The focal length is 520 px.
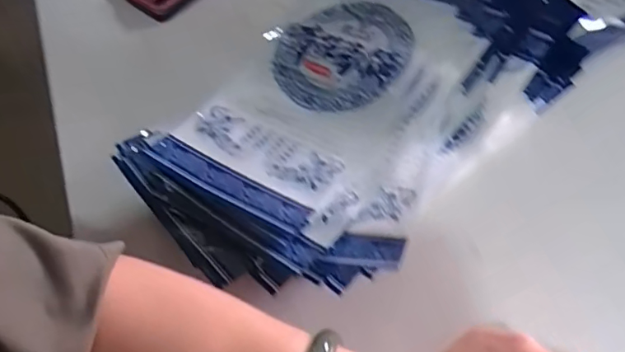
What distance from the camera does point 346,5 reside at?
479mm

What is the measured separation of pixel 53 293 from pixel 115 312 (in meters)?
0.03

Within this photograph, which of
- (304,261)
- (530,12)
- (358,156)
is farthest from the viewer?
(530,12)

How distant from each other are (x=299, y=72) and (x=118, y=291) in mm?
240

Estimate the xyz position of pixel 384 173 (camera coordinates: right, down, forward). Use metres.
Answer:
(0.056, -0.002, 0.386)

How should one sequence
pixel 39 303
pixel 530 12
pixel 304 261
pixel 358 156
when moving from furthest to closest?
pixel 530 12 > pixel 358 156 > pixel 304 261 > pixel 39 303

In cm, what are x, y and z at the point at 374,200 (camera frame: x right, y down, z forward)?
(4.7, 1.8, 37.9)

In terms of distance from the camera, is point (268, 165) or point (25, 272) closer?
point (25, 272)

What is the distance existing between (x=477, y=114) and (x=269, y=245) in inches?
8.36

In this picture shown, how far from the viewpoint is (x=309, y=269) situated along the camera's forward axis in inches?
13.68

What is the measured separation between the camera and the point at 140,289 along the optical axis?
0.30 m

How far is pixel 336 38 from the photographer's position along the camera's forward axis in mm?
453

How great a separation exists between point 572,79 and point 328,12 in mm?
248

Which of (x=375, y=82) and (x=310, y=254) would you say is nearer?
(x=310, y=254)

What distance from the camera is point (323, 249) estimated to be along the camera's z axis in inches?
13.80

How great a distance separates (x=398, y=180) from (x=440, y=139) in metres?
0.06

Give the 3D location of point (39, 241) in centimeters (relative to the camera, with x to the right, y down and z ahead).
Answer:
(-13.8, 3.3, 27.7)

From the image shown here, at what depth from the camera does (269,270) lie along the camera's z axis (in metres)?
0.37

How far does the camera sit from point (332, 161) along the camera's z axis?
0.40 metres

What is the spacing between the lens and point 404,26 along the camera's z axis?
44.9 cm

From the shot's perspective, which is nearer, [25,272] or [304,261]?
[25,272]

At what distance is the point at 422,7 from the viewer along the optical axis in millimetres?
455

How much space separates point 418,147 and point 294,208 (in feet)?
0.36
